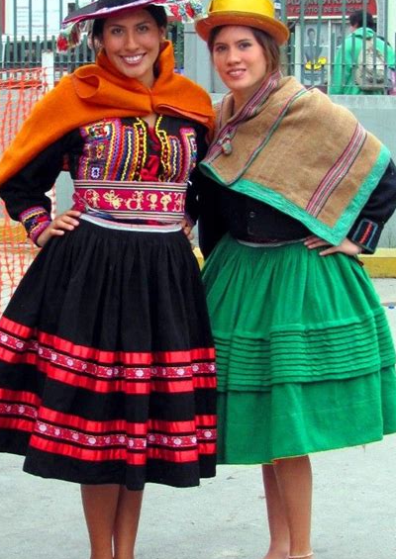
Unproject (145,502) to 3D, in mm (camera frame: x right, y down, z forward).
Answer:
(-201, 845, 4752)

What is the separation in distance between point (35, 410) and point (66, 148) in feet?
2.57

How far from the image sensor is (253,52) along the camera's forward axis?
3.75m

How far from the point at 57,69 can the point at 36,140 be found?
734cm

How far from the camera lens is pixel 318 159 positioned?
3763 millimetres

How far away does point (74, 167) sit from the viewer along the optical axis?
3792 millimetres

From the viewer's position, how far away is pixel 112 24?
3.71 meters

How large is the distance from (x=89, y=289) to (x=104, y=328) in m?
0.13

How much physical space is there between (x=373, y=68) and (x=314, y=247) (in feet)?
24.1

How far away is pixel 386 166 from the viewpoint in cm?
385

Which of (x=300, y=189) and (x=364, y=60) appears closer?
(x=300, y=189)

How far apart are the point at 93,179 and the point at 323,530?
158 cm

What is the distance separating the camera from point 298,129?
3.75 meters

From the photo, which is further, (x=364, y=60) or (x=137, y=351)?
(x=364, y=60)

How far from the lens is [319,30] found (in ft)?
34.6

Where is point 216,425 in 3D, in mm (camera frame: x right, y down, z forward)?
(55, 440, 3768)

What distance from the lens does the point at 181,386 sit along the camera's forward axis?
361 centimetres

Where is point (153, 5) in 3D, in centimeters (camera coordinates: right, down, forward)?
(-13, -82, 375)

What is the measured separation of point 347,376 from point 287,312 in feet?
0.87

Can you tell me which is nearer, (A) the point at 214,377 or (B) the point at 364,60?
(A) the point at 214,377

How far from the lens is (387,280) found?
389 inches
